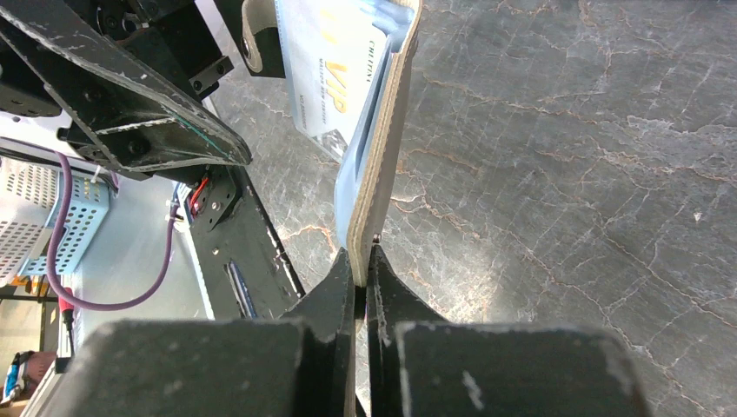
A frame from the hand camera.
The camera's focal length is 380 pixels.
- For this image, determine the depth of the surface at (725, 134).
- Estimated at 17.5 cm.
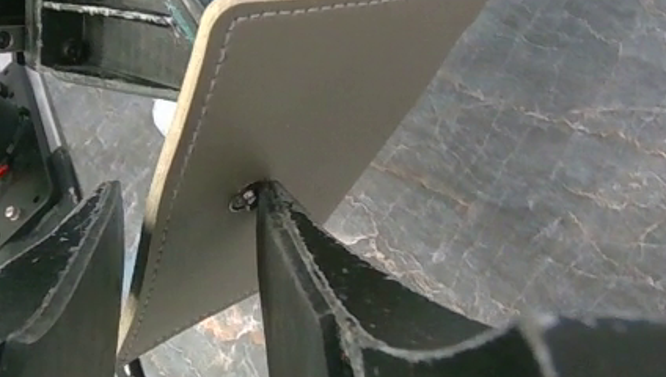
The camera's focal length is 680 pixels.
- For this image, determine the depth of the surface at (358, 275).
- Estimated at 9.6 cm.
